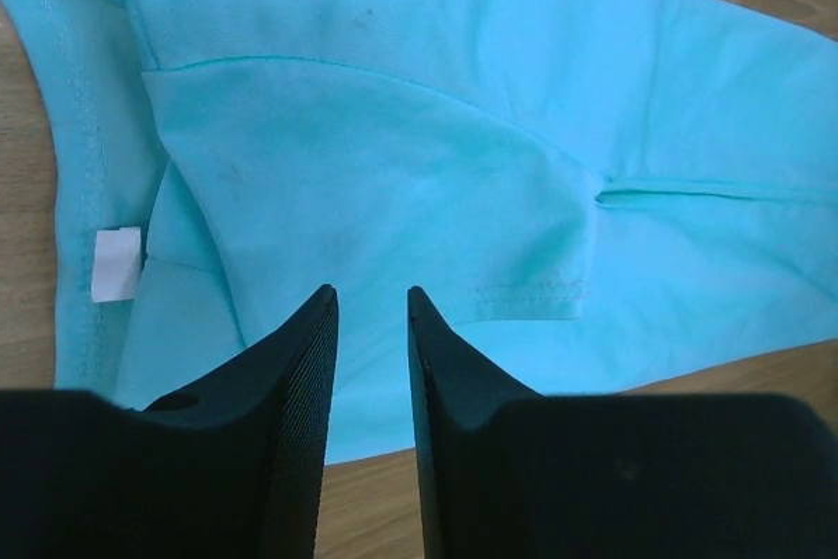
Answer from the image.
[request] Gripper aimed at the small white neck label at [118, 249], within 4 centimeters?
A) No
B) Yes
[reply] A)
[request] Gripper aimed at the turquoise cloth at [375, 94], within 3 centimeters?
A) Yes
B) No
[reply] A)
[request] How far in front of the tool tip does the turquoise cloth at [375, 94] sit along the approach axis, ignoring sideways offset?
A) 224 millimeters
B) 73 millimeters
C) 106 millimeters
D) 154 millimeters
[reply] B)
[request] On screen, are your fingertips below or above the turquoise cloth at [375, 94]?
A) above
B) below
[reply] B)
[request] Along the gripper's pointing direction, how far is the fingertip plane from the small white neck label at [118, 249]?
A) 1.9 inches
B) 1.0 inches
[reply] B)
